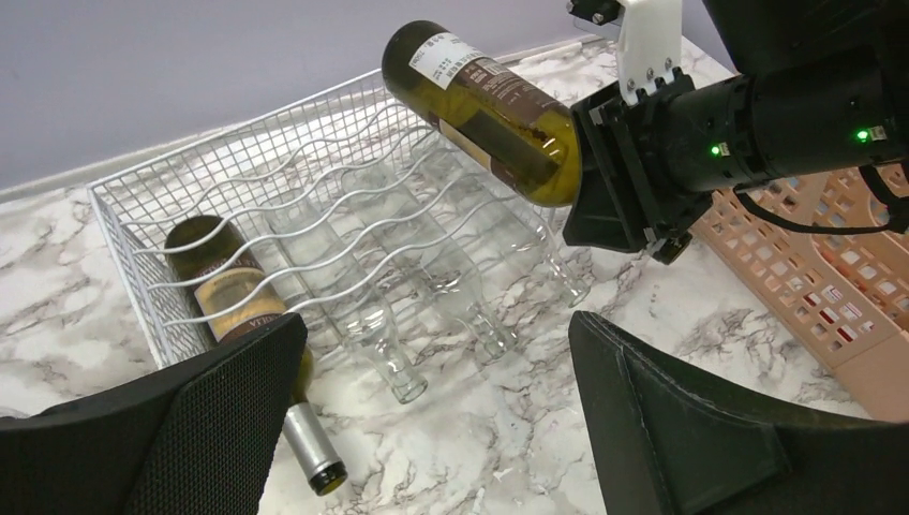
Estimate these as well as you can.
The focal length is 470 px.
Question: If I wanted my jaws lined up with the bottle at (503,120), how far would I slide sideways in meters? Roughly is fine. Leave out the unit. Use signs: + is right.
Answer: 0.04

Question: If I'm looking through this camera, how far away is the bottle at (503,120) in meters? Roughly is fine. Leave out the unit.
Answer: 0.36

